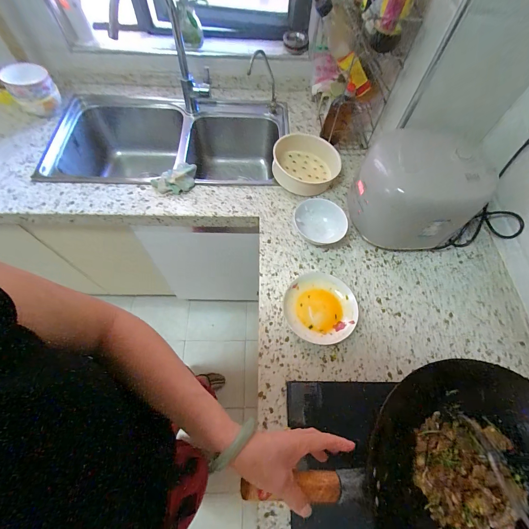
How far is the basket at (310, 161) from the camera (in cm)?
79.3
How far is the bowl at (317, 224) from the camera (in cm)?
69.5
